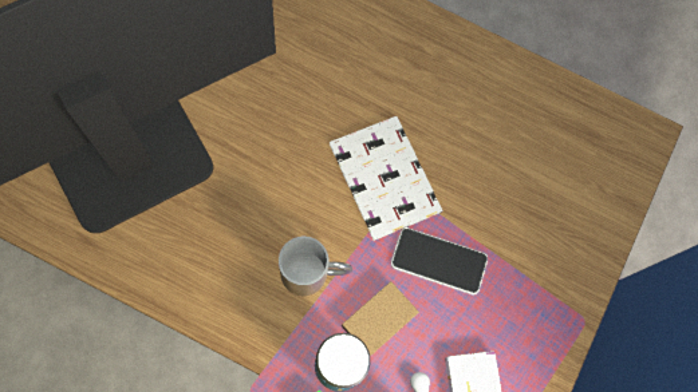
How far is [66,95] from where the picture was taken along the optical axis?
868 mm

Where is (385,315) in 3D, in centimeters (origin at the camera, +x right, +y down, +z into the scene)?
(5.3, 17.7, 106.4)

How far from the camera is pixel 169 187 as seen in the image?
112.1 cm

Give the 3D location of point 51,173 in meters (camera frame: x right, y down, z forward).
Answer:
(-0.459, -0.034, 1.127)

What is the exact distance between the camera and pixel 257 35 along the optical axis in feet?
3.293

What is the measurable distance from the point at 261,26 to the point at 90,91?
246 millimetres

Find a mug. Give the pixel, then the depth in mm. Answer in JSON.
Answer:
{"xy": [307, 265], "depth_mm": 1103}

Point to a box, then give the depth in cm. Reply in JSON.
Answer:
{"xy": [473, 383], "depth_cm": 104.2}

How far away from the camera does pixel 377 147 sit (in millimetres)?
1163

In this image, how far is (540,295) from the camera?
111.6 centimetres

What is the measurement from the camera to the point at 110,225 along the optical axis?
109.8 centimetres

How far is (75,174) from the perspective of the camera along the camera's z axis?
1.119 meters

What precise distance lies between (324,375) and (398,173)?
1.171 feet

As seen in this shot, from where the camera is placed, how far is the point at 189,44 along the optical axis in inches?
36.77
